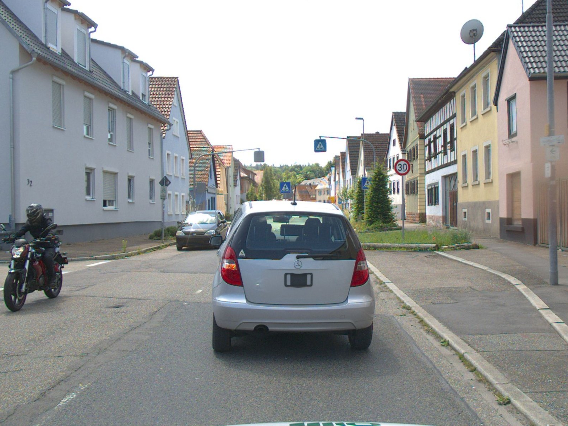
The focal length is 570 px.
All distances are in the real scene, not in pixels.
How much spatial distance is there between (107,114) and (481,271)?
20.1 m

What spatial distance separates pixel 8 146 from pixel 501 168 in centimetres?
1787

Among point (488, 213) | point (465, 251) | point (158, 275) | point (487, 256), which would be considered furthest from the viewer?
point (488, 213)

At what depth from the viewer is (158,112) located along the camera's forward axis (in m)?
35.0

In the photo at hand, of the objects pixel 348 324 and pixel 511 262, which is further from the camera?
pixel 511 262

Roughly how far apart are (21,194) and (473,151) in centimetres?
1926

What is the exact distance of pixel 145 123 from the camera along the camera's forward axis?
3283 centimetres

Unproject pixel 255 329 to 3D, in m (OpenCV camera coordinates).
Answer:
(-0.28, 1.10, 5.68)

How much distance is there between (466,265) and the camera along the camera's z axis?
14046 mm

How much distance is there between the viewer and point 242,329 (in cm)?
573

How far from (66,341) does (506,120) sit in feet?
60.6

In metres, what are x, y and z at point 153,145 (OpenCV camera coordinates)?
(-7.71, -3.83, 34.24)

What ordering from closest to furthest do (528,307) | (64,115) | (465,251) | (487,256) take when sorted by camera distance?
(528,307), (487,256), (465,251), (64,115)

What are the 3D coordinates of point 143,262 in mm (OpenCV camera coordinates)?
(-4033, 1369, 16663)

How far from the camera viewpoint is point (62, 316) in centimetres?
818

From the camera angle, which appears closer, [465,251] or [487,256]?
[487,256]

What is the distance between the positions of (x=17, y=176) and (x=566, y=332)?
18278 mm

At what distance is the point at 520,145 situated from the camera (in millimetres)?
19385

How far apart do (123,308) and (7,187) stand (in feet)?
44.1

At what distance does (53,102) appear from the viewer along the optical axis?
2209 cm

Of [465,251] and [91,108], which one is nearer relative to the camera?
[465,251]

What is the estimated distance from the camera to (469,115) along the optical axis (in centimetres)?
2723

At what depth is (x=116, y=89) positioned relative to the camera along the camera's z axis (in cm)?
2869
